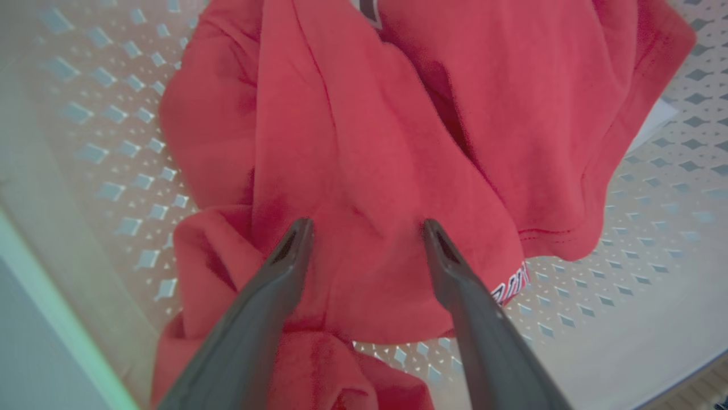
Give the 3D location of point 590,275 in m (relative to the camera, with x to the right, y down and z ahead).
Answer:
(0.126, 0.033, 0.149)

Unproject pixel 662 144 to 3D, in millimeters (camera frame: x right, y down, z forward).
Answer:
(178, -44, 155)

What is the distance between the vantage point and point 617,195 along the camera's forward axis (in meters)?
0.169

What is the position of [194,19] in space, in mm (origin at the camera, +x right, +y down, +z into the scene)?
(-87, -100, 132)

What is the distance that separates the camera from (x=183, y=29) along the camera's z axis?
0.420 ft

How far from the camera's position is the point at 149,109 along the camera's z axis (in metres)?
0.110

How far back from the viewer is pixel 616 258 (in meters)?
0.148

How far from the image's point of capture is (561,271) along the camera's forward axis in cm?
15.7

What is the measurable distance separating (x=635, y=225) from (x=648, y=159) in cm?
4.4

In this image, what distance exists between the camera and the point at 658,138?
0.511 ft

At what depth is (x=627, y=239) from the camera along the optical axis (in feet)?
0.500

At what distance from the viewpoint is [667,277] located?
5.11 inches

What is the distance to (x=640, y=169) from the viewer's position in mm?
164
